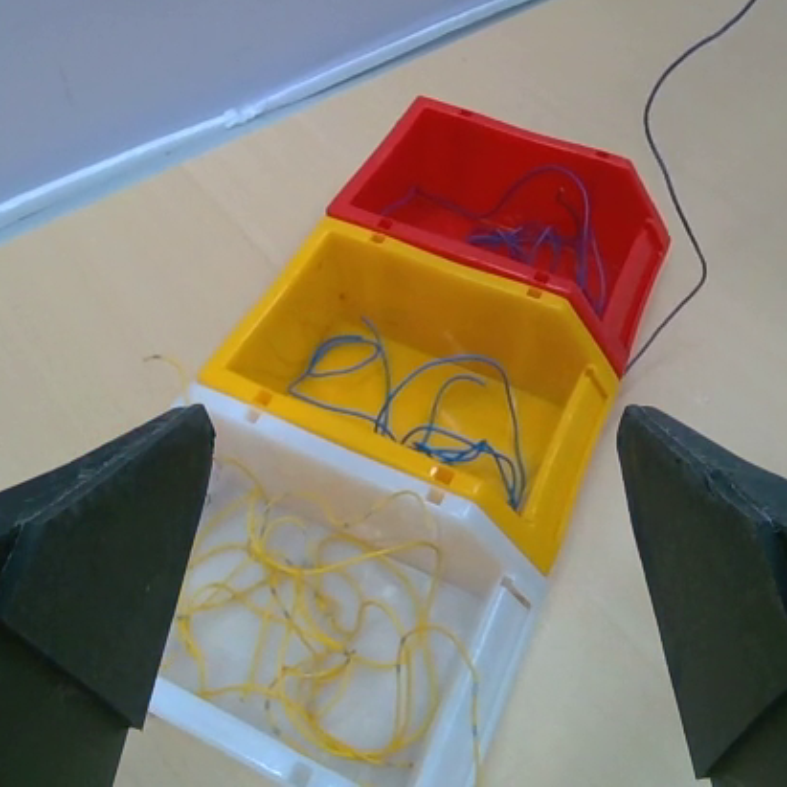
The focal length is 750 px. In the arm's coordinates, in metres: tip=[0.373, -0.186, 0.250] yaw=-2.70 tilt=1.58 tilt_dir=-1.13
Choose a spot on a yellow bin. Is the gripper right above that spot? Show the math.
Yellow bin: at (431, 307)
Where the gripper would land: (416, 714)
Gap right in the image ≈ 0.005 m
Gap up in the image ≈ 0.195 m
Image right, in the arm's axes = (cos(yaw), sin(yaw)) = (cos(-2.70), sin(-2.70)) = (-0.904, -0.427)
Image up, in the arm's axes = (-sin(yaw), cos(yaw)) = (0.427, -0.904)
Move = gap right * image right + gap up * image up = 0.005 * (-0.904, -0.427) + 0.195 * (0.427, -0.904) = (0.079, -0.178) m
Target = tip + move = (0.373, -0.186) + (0.079, -0.178) = (0.452, -0.364) m
Distance to move = sqrt(0.079^2 + (-0.178)^2) = 0.195 m
Lined up (within 0.02 m)? 0.195 >= 0.02, so no
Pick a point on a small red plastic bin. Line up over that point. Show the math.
Small red plastic bin: at (479, 192)
Where the gripper would land: (416, 714)
Gap right in the image ≈ 0.036 m
Gap up in the image ≈ 0.308 m
Image right, in the arm's axes = (cos(yaw), sin(yaw)) = (cos(-2.70), sin(-2.70)) = (-0.904, -0.427)
Image up, in the arm's axes = (-sin(yaw), cos(yaw)) = (0.427, -0.904)
Move = gap right * image right + gap up * image up = 0.036 * (-0.904, -0.427) + 0.308 * (0.427, -0.904) = (0.099, -0.294) m
Target = tip + move = (0.373, -0.186) + (0.099, -0.294) = (0.472, -0.480) m
Distance to move = sqrt(0.099^2 + (-0.294)^2) = 0.310 m
Lined up to begin with (within 0.02 m)? 0.310 >= 0.02, so no
